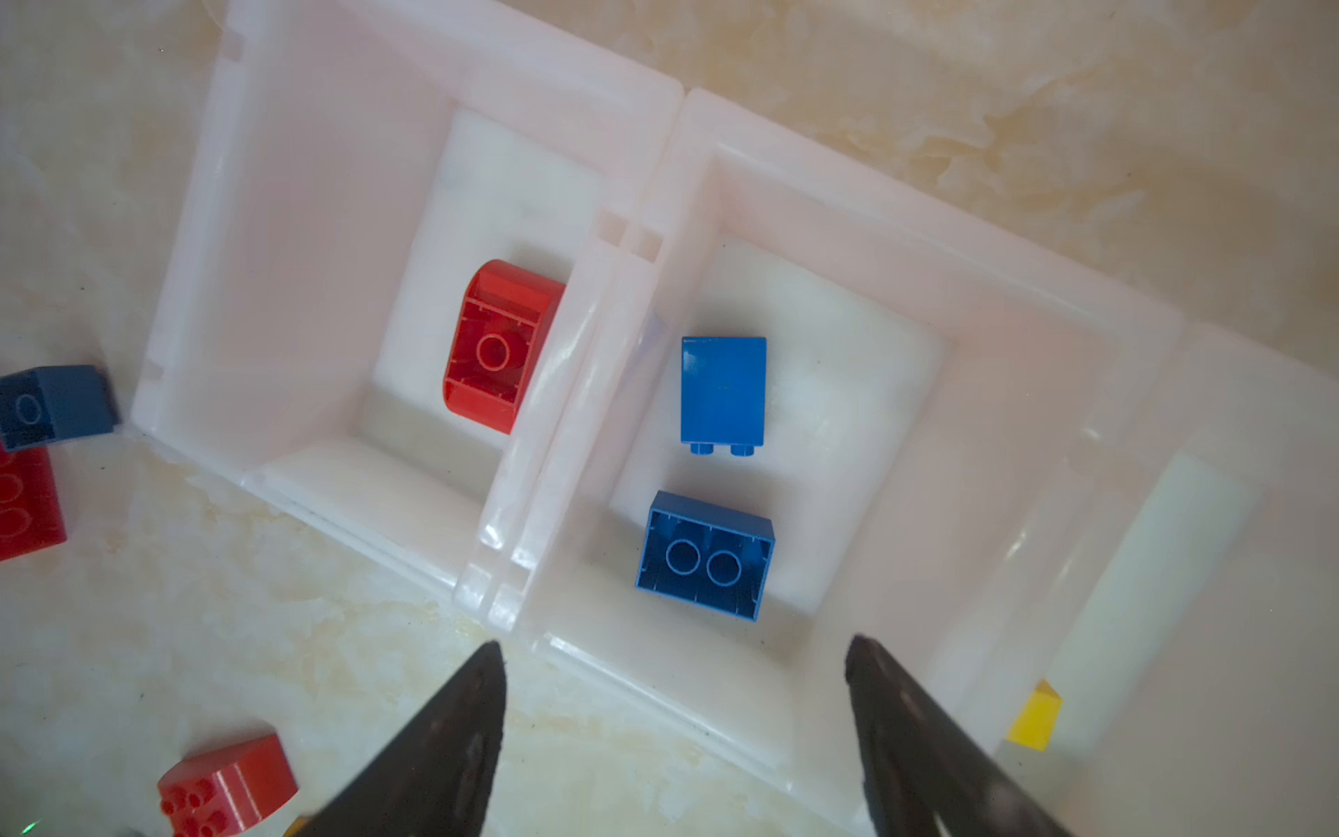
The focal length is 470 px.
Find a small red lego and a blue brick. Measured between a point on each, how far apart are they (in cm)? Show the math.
Small red lego: at (509, 306), depth: about 17.9 cm
Blue brick: at (708, 547), depth: about 18.0 cm
Difference across the image: about 11.6 cm
Depth difference = 18.0 - 17.9 = 0.1 cm
Total distance = sqrt(difference across the image^2 + depth difference^2) = sqrt(11.6^2 + 0.1^2) = 11.6 cm
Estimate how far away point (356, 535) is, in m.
0.176
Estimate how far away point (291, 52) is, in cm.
12.8
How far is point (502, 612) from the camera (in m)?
0.129
